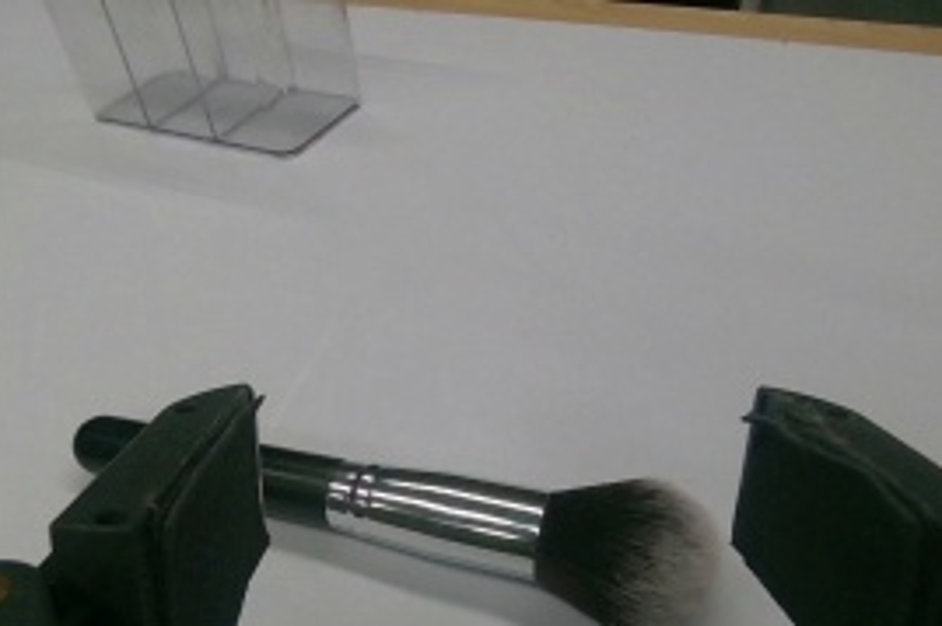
After swapping the shiny silver ferrule located at <460, 519> with the makeup brush located at <614, 543>, is the shiny silver ferrule located at <460, 519> on the right or left side of the makeup brush located at <614, 543>, as seen by the camera?
a) right
b) left
a) right
Knock the makeup brush located at <614, 543> into the shiny silver ferrule located at <460, 519>: which way does the shiny silver ferrule located at <460, 519> go on camera, right or left?
a) right
b) left
b) left
